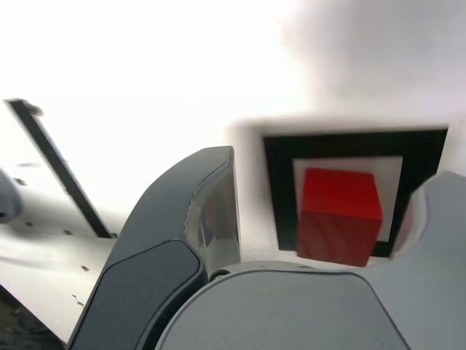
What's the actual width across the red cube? 40 mm.
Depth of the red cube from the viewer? 149 mm.
